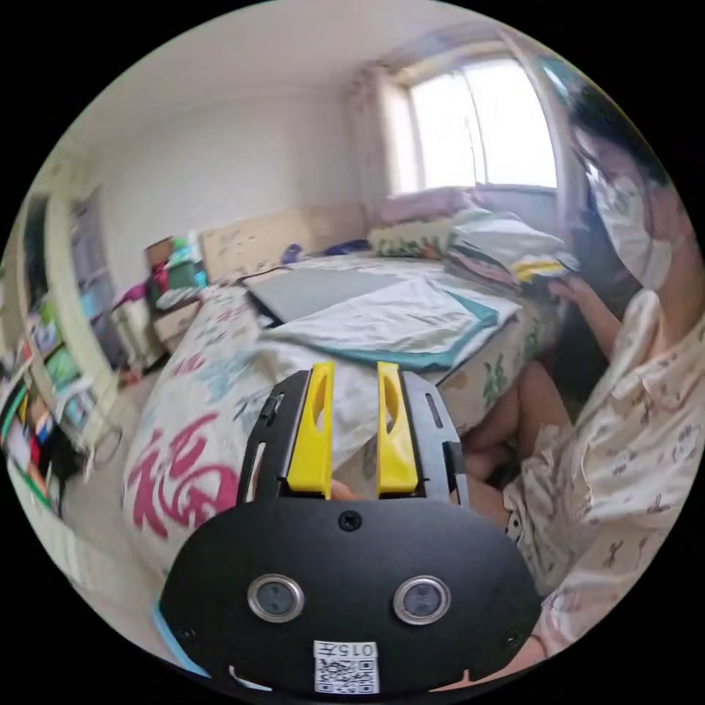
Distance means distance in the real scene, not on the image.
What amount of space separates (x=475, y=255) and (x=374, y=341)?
84.1 cm

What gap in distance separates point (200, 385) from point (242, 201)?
2.970 meters

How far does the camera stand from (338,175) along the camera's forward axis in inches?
96.40

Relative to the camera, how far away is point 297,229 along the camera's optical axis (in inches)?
100.53

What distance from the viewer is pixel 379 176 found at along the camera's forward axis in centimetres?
214.6

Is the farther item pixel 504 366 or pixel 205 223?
pixel 205 223

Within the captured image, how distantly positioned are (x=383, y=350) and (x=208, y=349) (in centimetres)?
62.8

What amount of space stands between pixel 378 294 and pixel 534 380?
0.703 metres

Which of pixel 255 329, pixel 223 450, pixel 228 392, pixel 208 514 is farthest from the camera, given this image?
pixel 255 329

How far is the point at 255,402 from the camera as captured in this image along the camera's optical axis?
0.384 meters

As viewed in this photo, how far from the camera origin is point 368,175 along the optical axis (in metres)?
2.291

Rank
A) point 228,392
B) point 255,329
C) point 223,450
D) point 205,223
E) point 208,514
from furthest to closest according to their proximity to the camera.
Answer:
point 205,223, point 255,329, point 228,392, point 223,450, point 208,514

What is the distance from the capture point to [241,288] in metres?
1.757

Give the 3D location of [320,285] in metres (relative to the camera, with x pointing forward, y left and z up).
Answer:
(1.044, 0.194, 0.398)

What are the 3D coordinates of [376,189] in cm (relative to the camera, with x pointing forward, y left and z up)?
(232.6, -27.2, 240.9)

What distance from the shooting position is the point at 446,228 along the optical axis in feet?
4.175

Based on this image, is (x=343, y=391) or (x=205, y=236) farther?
(x=205, y=236)

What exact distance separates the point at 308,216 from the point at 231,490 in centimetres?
330.8

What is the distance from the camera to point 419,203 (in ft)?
4.905

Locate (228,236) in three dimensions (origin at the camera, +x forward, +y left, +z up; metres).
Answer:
(2.139, 1.724, 1.656)

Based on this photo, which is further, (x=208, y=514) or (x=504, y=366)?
(x=504, y=366)

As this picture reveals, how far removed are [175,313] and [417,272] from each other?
2.366m

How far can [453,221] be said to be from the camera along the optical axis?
1229mm
